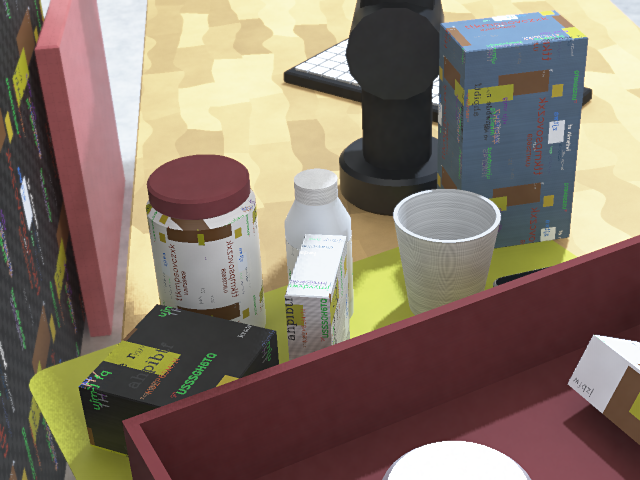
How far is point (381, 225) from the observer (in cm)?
88.1

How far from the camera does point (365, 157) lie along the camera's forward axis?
904 mm

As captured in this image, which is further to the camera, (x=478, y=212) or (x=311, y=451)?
(x=478, y=212)

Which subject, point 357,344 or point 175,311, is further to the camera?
point 175,311

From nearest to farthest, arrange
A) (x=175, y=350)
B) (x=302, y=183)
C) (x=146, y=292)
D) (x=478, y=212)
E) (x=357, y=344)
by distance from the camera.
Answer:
(x=357, y=344)
(x=175, y=350)
(x=302, y=183)
(x=478, y=212)
(x=146, y=292)

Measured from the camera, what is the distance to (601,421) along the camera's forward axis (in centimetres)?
65.7

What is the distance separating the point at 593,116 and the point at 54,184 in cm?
121.8

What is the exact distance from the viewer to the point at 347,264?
2.433 ft

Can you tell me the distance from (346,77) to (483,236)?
0.443m

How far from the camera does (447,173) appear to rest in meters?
0.836

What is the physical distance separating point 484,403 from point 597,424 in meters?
0.071

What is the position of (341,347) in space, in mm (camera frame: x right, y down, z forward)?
(13, 63, 615)

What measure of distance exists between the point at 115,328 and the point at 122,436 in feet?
5.098

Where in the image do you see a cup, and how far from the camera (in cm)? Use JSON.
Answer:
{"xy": [445, 260], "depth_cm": 71.6}

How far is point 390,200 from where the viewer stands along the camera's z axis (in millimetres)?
881

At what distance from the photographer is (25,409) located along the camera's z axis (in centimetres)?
154.5

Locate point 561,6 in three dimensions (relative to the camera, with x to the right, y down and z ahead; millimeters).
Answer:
(304, -294, 1321)

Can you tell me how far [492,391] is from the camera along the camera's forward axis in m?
0.686
